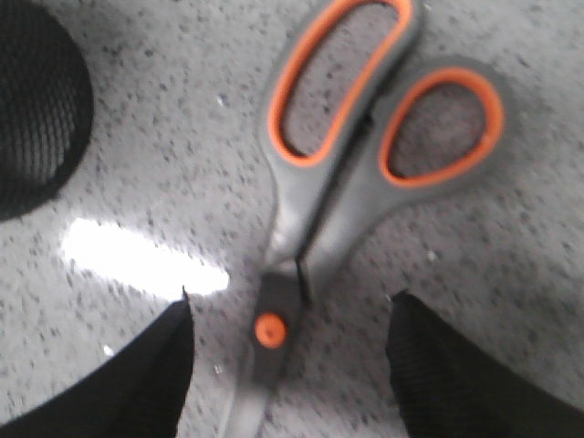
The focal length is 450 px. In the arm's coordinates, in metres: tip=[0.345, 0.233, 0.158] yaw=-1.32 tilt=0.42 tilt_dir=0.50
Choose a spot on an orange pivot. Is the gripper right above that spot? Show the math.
Orange pivot: pixel (270, 328)
Where the gripper would land: (307, 309)
Error right in the image: about -0.013 m
Error up in the image: about -0.005 m
Image right, in the arm's axes = (cos(yaw), sin(yaw)) = (cos(-1.32), sin(-1.32)) = (0.248, -0.969)
Image up, in the arm's axes = (-sin(yaw), cos(yaw)) = (0.969, 0.248)
Move = error right * image right + error up * image up = -0.013 * (0.248, -0.969) + (-0.005) * (0.969, 0.248) = (-0.008, 0.011) m
Target = tip + move = (0.345, 0.233) + (-0.008, 0.011) = (0.337, 0.244) m
Length of the move = sqrt((-0.008)^2 + 0.011^2) = 0.014 m
Lined up (within 0.02 m)? 0.014 < 0.02, so yes
